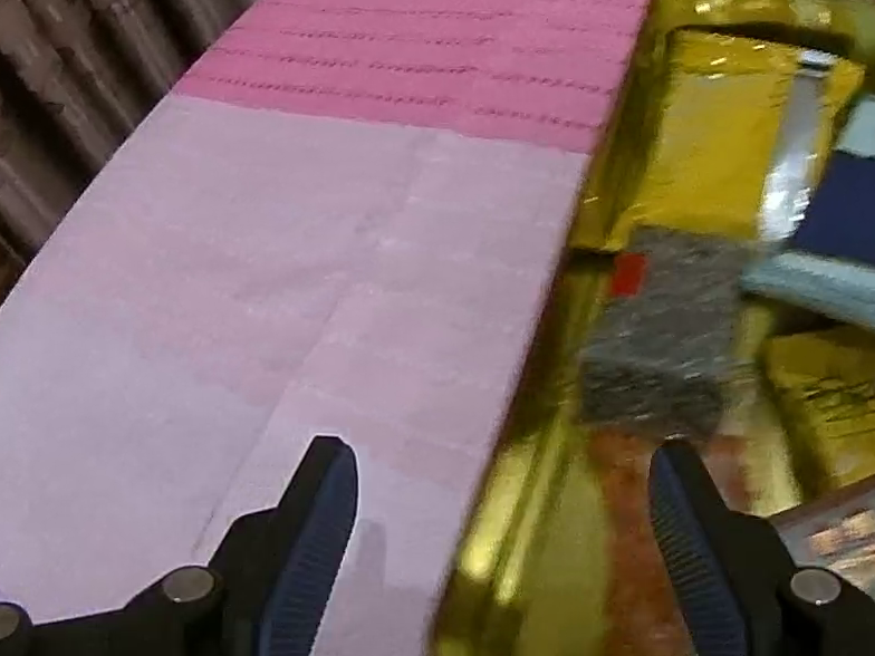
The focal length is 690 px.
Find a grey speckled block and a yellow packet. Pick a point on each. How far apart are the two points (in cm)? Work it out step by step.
Grey speckled block: at (657, 362), depth ≈ 15.0 cm
Yellow packet: at (844, 392), depth ≈ 16.2 cm
Difference in the image plane ≈ 5.7 cm
Depth difference = 16.2 - 15.0 = 1.2 cm
Distance = sqrt(difference in the image plane^2 + depth difference^2) = sqrt(5.7^2 + 1.2^2) = 5.8 cm
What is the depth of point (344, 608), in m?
0.169
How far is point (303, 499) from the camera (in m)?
0.090
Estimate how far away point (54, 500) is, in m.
0.202
